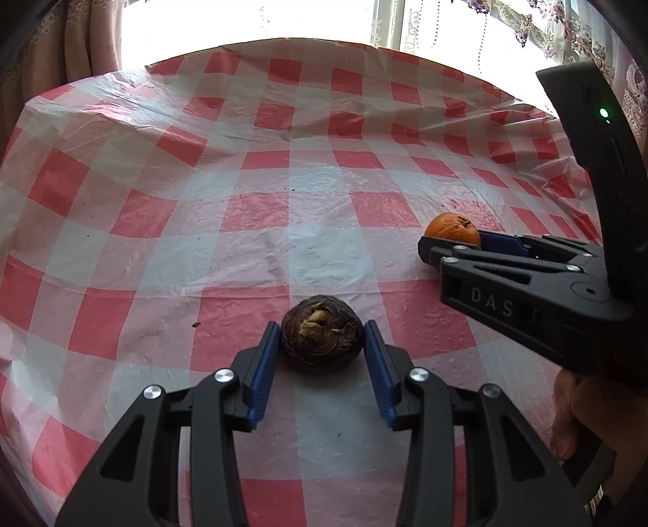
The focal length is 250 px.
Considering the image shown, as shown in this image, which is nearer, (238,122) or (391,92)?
(238,122)

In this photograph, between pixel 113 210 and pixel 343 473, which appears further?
pixel 113 210

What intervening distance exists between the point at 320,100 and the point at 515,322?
413 millimetres

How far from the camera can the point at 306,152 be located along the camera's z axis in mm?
298

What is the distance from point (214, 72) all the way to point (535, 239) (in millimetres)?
478

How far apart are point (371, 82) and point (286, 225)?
1.213 ft

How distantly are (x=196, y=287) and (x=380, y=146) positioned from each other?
1.044ft

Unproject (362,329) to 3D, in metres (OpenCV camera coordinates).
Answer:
(0.020, 0.030, 0.118)

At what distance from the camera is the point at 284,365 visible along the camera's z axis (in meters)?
0.120

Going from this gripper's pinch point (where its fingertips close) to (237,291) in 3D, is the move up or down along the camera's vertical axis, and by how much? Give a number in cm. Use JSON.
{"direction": "up", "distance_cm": 1.9}

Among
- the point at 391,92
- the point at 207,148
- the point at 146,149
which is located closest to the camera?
the point at 146,149

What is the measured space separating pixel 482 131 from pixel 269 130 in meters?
0.417

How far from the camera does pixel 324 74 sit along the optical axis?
13.62 inches

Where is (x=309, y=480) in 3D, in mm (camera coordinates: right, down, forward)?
(-6, 97, 82)

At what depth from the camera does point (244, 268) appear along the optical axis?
0.162 metres

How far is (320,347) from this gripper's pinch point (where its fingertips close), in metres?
0.024

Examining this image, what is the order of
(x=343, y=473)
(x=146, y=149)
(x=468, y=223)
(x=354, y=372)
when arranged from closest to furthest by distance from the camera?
(x=343, y=473) < (x=354, y=372) < (x=468, y=223) < (x=146, y=149)

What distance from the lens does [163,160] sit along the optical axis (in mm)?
214

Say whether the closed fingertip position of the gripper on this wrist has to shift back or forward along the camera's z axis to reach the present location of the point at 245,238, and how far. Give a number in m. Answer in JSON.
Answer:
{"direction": "forward", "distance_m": 0.051}

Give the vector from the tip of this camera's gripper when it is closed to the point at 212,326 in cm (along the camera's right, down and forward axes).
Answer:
(-6.3, 0.0, 0.1)

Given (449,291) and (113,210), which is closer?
(449,291)

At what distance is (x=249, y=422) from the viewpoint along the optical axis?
6.1 cm

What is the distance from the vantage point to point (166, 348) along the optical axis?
119mm

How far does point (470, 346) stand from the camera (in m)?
0.131

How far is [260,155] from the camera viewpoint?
0.944 ft

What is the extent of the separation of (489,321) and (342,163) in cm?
25.3

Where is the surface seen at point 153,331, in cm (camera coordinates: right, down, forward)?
(-10.4, 4.0, 12.4)
